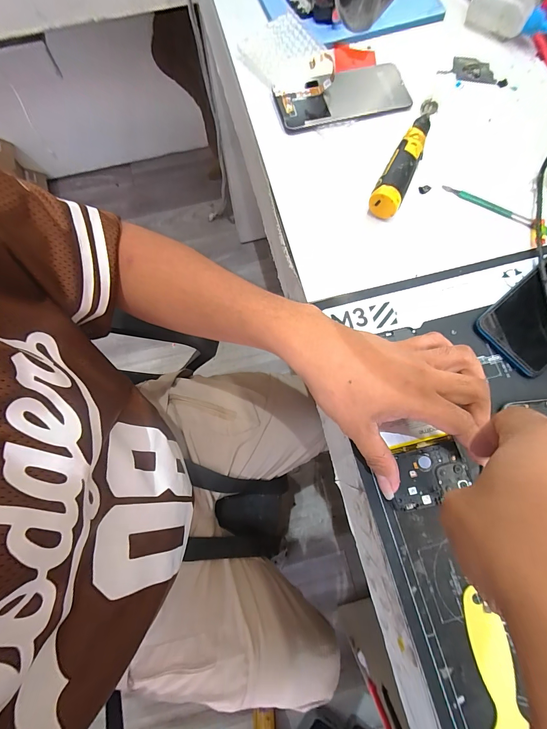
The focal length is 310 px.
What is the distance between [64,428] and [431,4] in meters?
0.646

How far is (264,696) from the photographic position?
1.336ft

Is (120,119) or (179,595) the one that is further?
(120,119)

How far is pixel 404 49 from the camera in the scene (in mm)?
454

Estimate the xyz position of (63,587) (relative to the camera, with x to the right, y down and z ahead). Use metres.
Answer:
(-0.125, 0.137, 0.179)

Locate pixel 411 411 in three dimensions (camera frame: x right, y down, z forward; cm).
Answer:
(10.3, 3.9, 22.8)

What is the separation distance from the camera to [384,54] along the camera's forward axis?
1.483 feet

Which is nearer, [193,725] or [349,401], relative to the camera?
[349,401]

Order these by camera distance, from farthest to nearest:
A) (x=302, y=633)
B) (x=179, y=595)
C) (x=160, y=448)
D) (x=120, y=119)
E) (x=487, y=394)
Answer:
(x=120, y=119) > (x=302, y=633) > (x=179, y=595) > (x=160, y=448) > (x=487, y=394)

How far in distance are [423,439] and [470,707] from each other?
0.201 metres

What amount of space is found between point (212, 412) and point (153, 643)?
0.989ft

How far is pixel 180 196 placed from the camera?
4.698ft

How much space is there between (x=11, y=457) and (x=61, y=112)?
1.391 m

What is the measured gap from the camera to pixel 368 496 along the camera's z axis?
0.267 metres

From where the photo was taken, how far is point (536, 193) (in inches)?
13.95

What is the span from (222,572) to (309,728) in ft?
2.422

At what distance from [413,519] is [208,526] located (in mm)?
326

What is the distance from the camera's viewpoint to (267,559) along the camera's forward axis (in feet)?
1.730

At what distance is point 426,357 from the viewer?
9.90 inches

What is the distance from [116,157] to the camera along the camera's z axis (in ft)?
4.312

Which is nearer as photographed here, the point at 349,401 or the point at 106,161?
the point at 349,401

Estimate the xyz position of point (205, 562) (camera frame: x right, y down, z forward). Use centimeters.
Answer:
(-9.7, 29.3, 43.1)

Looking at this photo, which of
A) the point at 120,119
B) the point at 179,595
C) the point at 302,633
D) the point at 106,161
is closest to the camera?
the point at 179,595
